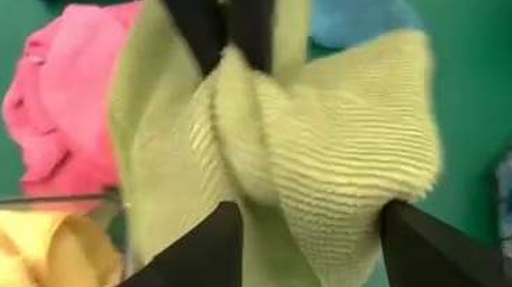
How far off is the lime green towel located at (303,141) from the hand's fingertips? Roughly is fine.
0.02 meters
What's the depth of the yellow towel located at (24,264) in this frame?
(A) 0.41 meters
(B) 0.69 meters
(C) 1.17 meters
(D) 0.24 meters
D
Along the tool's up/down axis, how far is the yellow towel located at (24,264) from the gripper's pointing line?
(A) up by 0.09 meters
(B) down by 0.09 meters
B
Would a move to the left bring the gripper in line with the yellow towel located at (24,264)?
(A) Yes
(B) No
A
